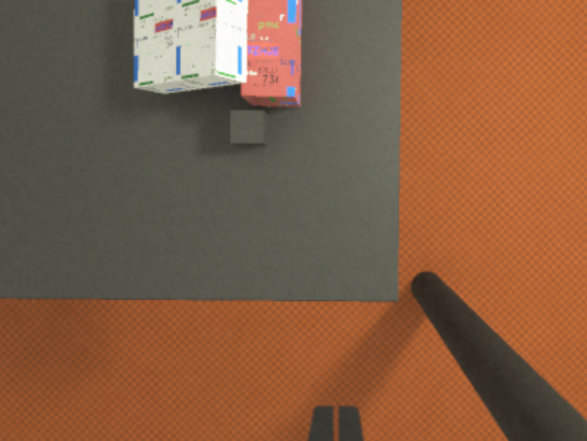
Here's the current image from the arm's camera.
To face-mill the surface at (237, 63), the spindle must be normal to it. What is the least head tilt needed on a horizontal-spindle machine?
About 33 deg.
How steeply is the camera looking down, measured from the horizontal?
About 82 deg.
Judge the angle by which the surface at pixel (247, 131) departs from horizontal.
About 0 deg.
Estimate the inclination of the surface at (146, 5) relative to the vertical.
About 57 deg.
